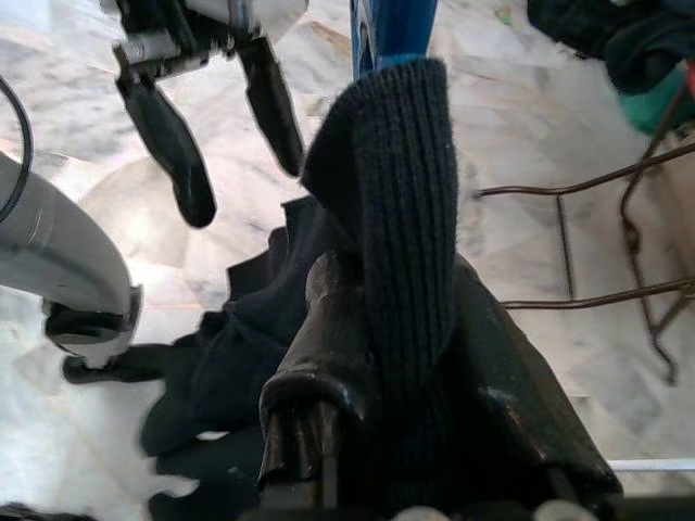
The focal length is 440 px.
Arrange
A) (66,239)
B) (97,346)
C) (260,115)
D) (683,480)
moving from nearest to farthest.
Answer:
(260,115), (66,239), (97,346), (683,480)

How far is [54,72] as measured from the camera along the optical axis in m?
1.07

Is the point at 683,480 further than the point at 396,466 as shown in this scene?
Yes

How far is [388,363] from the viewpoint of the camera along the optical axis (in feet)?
0.20

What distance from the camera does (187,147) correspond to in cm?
22.5

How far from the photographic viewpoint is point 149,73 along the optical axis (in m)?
0.21

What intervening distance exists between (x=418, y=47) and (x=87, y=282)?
434 mm

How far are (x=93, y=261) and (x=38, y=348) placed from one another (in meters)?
0.51

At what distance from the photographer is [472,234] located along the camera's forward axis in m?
1.21

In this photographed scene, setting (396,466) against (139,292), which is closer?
(396,466)

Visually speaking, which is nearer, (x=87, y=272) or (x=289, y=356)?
(x=289, y=356)

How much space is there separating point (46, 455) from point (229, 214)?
1.857ft

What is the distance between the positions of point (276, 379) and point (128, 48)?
0.20 metres

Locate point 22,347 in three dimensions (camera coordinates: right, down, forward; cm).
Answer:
(-57.1, 16.6, 77.3)

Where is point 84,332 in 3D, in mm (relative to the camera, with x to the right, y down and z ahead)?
(-283, 85, 473)

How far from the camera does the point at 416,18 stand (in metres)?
0.06

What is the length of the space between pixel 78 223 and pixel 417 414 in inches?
16.18

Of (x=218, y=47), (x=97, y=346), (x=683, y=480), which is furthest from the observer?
(x=683, y=480)

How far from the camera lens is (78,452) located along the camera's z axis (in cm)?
72.6

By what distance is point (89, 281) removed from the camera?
41.3 cm

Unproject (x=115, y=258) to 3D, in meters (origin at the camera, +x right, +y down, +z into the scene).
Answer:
(-0.236, 0.005, 0.450)

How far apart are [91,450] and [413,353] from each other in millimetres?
860

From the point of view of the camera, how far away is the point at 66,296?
1.359ft
